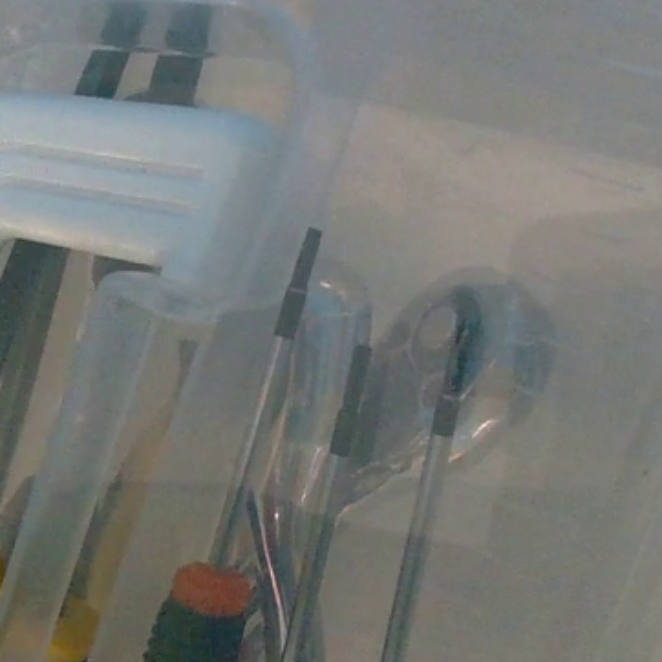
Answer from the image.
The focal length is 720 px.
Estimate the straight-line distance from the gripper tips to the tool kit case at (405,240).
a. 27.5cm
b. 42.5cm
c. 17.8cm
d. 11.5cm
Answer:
d
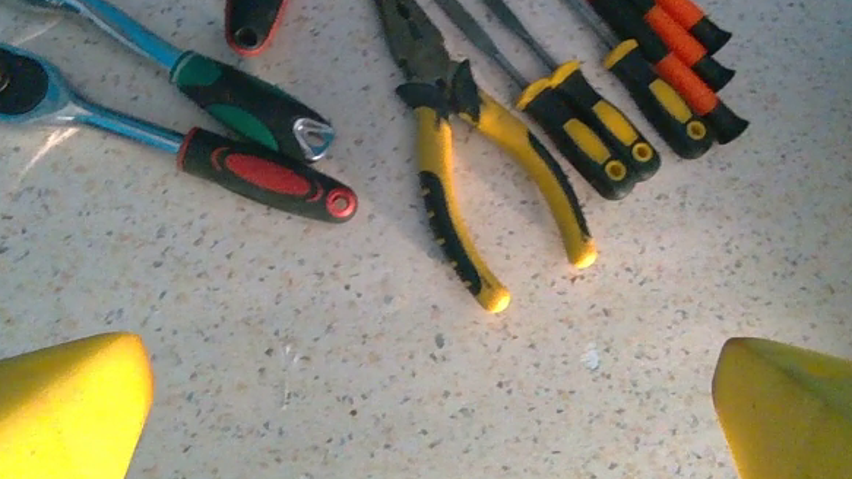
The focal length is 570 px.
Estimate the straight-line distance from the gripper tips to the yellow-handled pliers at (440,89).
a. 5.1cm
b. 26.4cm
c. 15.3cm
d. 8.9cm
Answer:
c
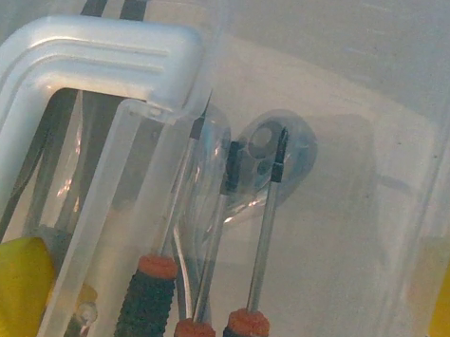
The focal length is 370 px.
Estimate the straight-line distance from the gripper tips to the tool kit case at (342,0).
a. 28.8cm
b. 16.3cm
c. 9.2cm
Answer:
b
